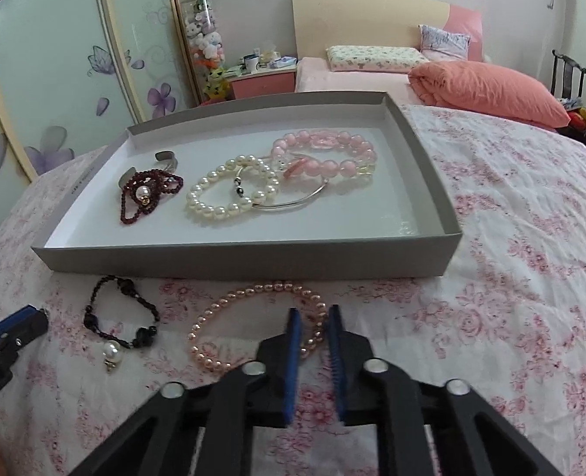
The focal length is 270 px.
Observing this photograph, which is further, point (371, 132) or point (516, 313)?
point (371, 132)

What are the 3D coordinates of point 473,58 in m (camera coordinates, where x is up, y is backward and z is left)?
(1.442, -1.389, -1.374)

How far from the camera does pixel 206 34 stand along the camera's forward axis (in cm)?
143.9

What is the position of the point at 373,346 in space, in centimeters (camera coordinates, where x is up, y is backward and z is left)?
(-5.1, -11.3, -3.7)

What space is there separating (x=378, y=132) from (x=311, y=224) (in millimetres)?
138

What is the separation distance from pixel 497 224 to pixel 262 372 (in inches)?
7.01

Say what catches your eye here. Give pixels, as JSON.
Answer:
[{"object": "pink pearl bracelet", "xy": [258, 325]}, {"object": "pink bead bracelet", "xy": [328, 155]}, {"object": "white pearl bracelet", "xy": [232, 192]}]

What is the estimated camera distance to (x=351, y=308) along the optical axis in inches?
5.05

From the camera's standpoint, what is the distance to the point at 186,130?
0.28 m

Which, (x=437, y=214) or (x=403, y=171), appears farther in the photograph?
(x=403, y=171)

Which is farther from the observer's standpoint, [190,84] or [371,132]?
[190,84]

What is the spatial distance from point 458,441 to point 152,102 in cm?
186.8

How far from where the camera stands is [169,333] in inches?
5.14

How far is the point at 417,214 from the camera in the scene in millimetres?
160

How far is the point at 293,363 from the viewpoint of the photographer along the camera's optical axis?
0.266 ft

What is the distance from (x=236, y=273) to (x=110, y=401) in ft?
0.36

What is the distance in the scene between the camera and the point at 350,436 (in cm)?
8.7

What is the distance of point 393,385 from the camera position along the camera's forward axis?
0.195 ft
